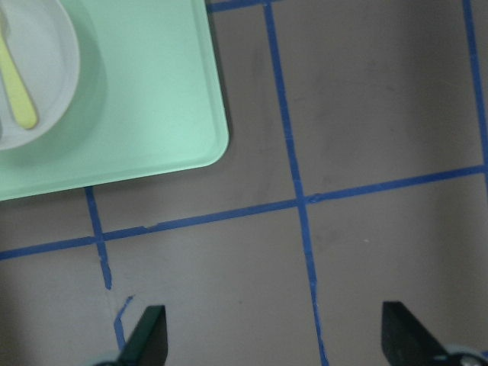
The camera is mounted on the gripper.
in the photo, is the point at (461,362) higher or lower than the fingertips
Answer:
lower
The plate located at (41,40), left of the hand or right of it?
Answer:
left
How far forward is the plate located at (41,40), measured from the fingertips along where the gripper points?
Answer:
25.1 centimeters
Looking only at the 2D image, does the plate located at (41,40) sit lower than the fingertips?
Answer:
no
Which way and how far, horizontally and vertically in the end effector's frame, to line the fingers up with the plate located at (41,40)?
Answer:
left by 24.2 centimeters, up by 19.3 centimeters
